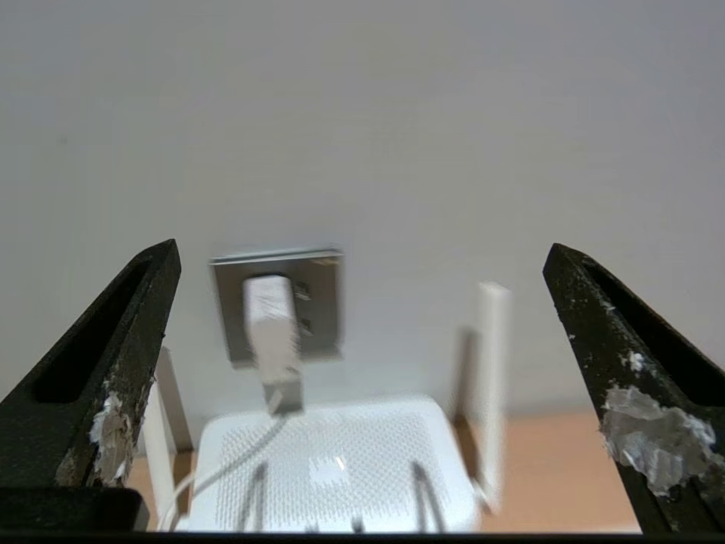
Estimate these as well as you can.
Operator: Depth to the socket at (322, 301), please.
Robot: Around 38.2 cm
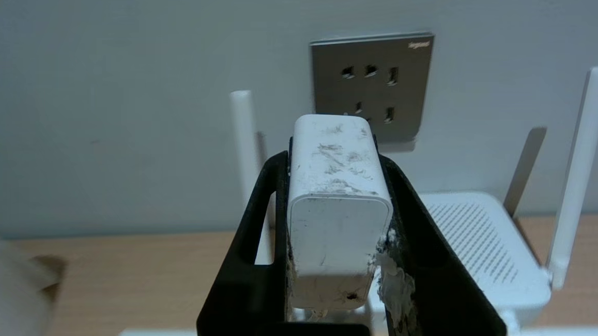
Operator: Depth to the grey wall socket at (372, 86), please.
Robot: Around 24.6 cm
